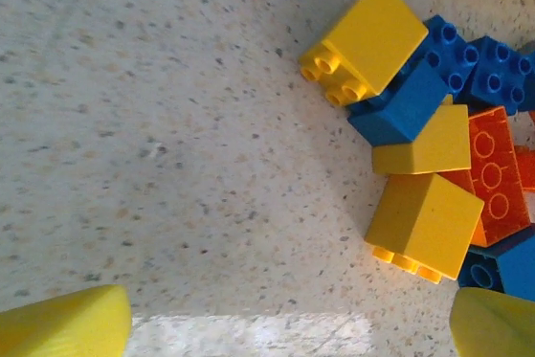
To look directly at the yellow lego at [370, 44], should a person sharing the camera's viewpoint turn right or left? -> Right.
Would a sideways shift to the camera's right take the gripper away from or toward the blue brick at [391, 117]? -> Toward.
